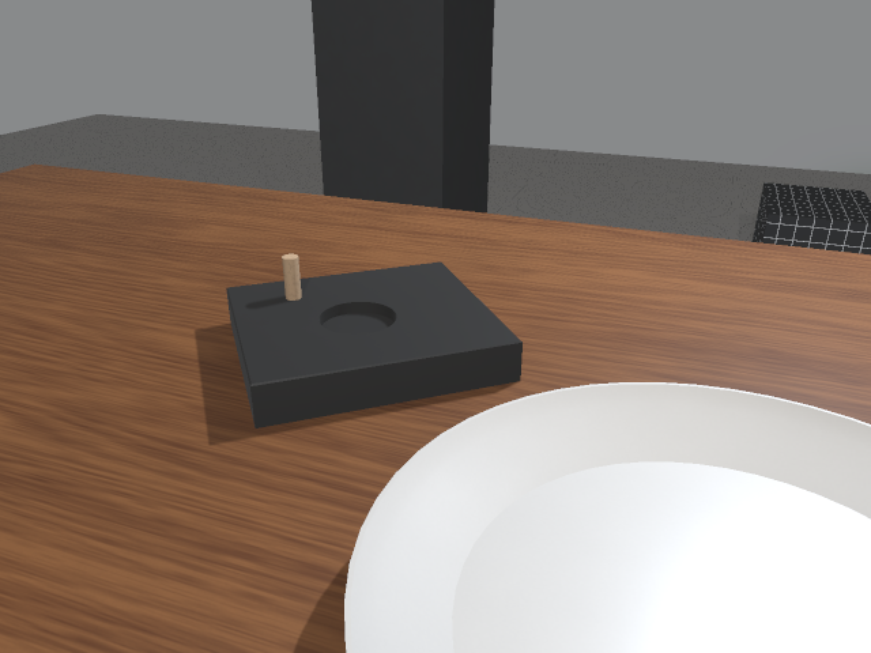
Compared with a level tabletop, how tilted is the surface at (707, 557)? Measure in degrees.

0°.

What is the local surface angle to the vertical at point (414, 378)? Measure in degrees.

0°.

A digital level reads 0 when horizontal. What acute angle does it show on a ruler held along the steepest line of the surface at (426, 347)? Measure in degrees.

0°.

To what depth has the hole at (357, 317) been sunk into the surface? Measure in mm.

4 mm.

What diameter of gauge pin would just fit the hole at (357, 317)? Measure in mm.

27 mm.

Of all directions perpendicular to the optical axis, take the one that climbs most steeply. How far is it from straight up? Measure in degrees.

26°.

